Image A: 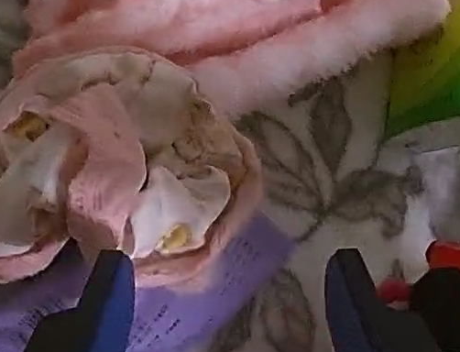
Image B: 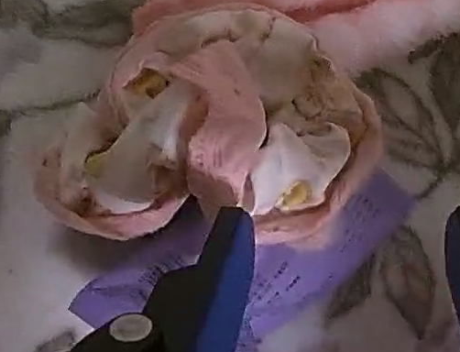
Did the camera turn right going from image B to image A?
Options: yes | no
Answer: yes
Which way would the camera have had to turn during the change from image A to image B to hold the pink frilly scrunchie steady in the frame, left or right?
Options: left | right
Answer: right
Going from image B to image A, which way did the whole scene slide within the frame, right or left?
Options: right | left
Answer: left
